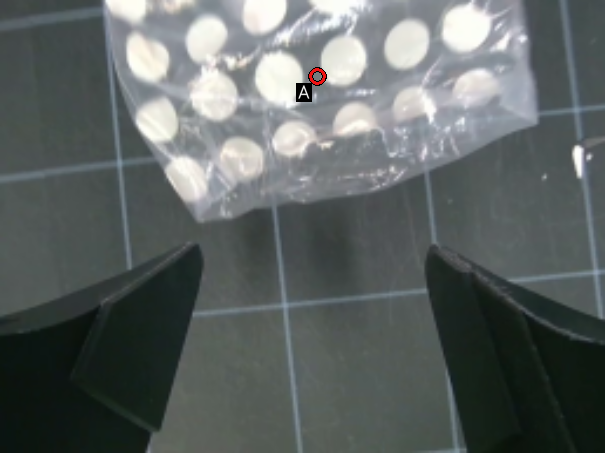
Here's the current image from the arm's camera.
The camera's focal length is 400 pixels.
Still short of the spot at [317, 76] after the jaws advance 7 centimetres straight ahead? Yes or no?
Yes
